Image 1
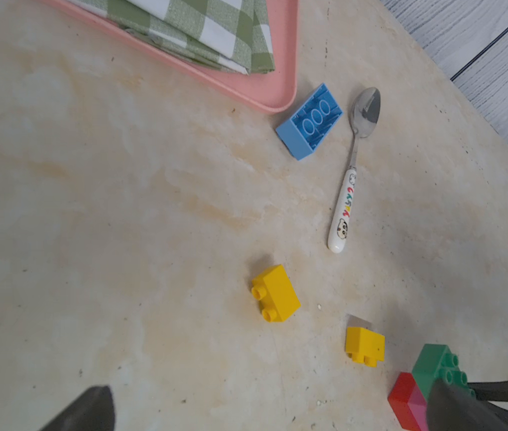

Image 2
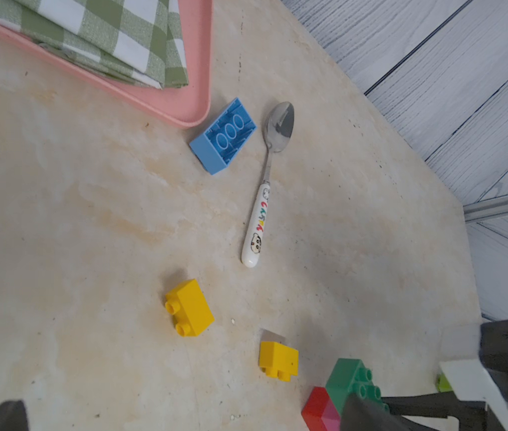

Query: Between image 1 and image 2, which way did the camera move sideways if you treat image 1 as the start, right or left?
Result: Right
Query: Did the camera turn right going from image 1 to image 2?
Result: Yes
